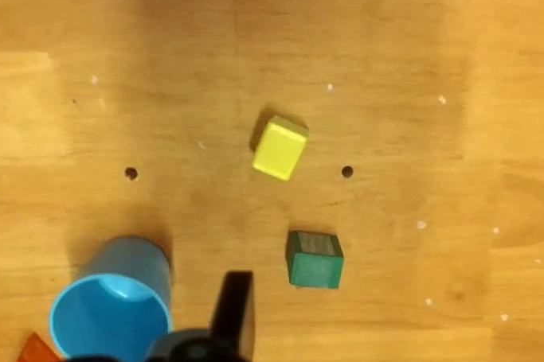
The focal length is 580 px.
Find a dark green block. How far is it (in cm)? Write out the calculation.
Pixel: (315, 262)
Opposite edges: (286, 258), (343, 261)
Apparent size = √((343 - 286)² + (261 - 258)²) = 57 px
True size ≈ 4.0 cm
Depth = focal length · true size / apparent size = 580 · 4.0 / 57 = 40.7 cm
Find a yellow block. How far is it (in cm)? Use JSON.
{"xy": [280, 147], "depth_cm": 37.1}
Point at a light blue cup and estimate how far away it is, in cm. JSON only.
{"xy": [111, 316], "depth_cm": 42.1}
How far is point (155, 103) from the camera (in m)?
0.402
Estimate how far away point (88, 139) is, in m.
0.409
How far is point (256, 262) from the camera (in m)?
0.455
